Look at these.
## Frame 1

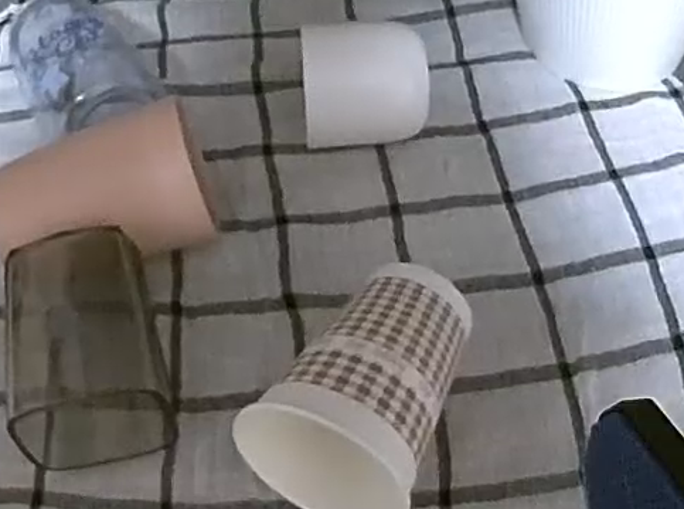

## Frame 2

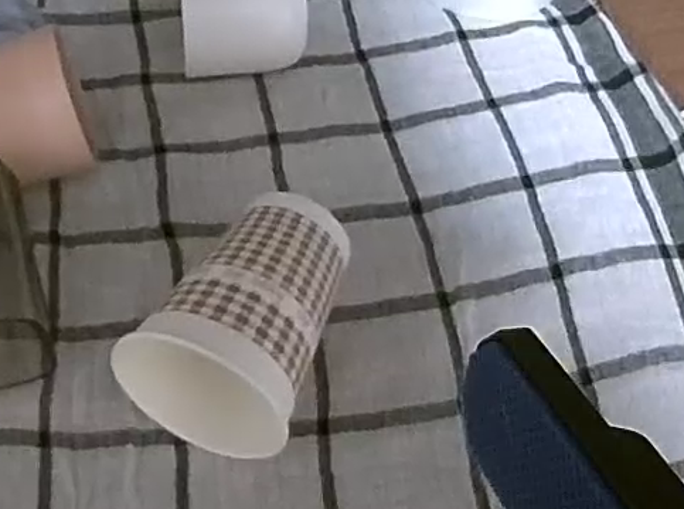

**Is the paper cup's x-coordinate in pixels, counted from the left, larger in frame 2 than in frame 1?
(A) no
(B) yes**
(A) no

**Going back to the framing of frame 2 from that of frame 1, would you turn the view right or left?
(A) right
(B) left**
(A) right

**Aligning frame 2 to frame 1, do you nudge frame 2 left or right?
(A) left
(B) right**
(B) right

